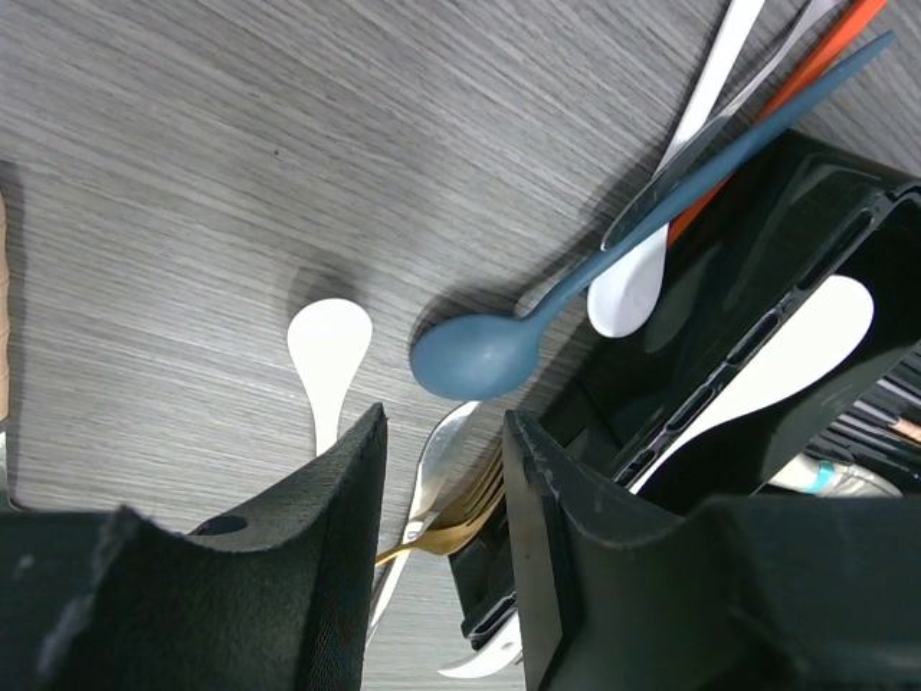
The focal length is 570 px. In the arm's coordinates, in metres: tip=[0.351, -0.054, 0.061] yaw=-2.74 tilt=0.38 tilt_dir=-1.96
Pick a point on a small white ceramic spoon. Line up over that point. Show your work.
Small white ceramic spoon: pixel (331, 331)
Going straight down, the gripper lands at: (410, 321)
Gap right in the image: about -0.026 m
Gap up in the image: about 0.008 m
Image right, in the arm's axes = (cos(yaw), sin(yaw)) = (cos(-2.74), sin(-2.74)) = (-0.920, -0.391)
Image up, in the arm's axes = (-sin(yaw), cos(yaw)) = (0.391, -0.920)
Move = gap right * image right + gap up * image up = -0.026 * (-0.920, -0.391) + 0.008 * (0.391, -0.920) = (0.027, 0.003) m
Goal = tip + move = (0.351, -0.054) + (0.027, 0.003) = (0.378, -0.051) m
Length of the move = sqrt(0.027^2 + 0.003^2) = 0.027 m
Lined up before the move (within 0.02 m)? 0.027 >= 0.02, so no
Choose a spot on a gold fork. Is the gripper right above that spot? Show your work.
Gold fork: pixel (462, 518)
Going straight down, the gripper lands at: (410, 321)
Gap right in the image: about 0.018 m
Gap up in the image: about -0.101 m
Image right, in the arm's axes = (cos(yaw), sin(yaw)) = (cos(-2.74), sin(-2.74)) = (-0.920, -0.391)
Image up, in the arm's axes = (-sin(yaw), cos(yaw)) = (0.391, -0.920)
Move = gap right * image right + gap up * image up = 0.018 * (-0.920, -0.391) + (-0.101) * (0.391, -0.920) = (-0.056, 0.086) m
Goal = tip + move = (0.351, -0.054) + (-0.056, 0.086) = (0.295, 0.032) m
Length of the move = sqrt((-0.056)^2 + 0.086^2) = 0.103 m
Lined up (within 0.02 m)? 0.103 >= 0.02, so no
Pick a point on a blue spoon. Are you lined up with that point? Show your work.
Blue spoon: pixel (475, 356)
Going straight down, the gripper lands at: (410, 321)
Gap right in the image: about 0.019 m
Gap up in the image: about -0.009 m
Image right, in the arm's axes = (cos(yaw), sin(yaw)) = (cos(-2.74), sin(-2.74)) = (-0.920, -0.391)
Image up, in the arm's axes = (-sin(yaw), cos(yaw)) = (0.391, -0.920)
Move = gap right * image right + gap up * image up = 0.019 * (-0.920, -0.391) + (-0.009) * (0.391, -0.920) = (-0.021, 0.001) m
Goal = tip + move = (0.351, -0.054) + (-0.021, 0.001) = (0.330, -0.053) m
Length of the move = sqrt((-0.021)^2 + 0.001^2) = 0.021 m
Lined up (within 0.02 m)? 0.021 >= 0.02, so no
